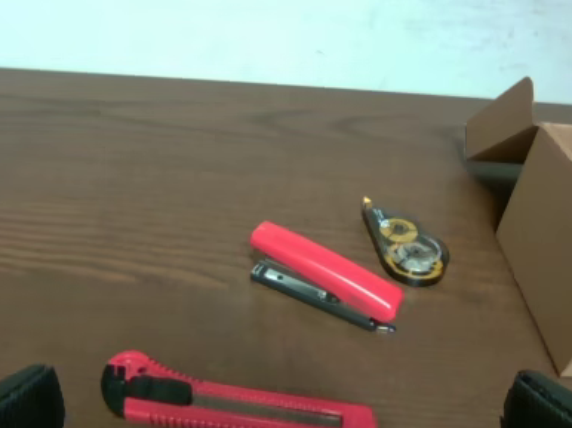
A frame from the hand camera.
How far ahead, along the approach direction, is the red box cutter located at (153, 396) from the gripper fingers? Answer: About 0.112 meters.
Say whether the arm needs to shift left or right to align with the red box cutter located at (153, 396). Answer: Left.
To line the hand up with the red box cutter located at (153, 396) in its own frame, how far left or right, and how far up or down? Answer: Left: 0.065 meters and down: 0.115 meters.
